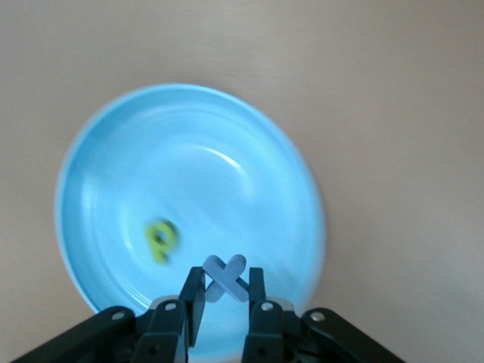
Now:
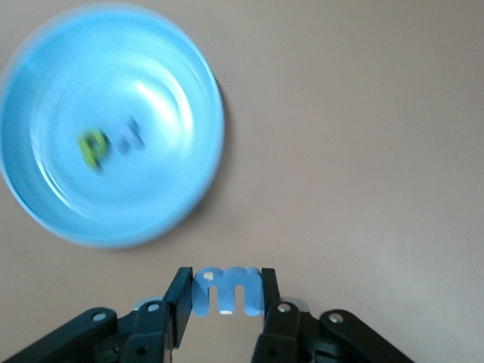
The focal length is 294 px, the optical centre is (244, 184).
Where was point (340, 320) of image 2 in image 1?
on the gripper
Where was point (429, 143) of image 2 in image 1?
out of view
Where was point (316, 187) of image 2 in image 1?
[431, 315]
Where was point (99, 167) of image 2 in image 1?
[168, 261]
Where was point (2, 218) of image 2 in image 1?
[69, 296]
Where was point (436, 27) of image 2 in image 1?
out of view
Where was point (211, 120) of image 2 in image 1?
[306, 230]
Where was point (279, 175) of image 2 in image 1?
[383, 295]
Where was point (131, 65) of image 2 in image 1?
[205, 145]
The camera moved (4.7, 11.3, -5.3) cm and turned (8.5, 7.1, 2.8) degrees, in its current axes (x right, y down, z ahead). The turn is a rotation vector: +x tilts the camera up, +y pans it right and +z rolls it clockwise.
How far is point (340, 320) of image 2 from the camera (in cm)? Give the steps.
In image 1: it moves with the camera, so can't triangulate
Depth by eye ≈ 10.7 cm
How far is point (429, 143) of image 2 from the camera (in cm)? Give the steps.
In image 1: out of view, so can't triangulate
Depth by eye ≈ 24.7 cm
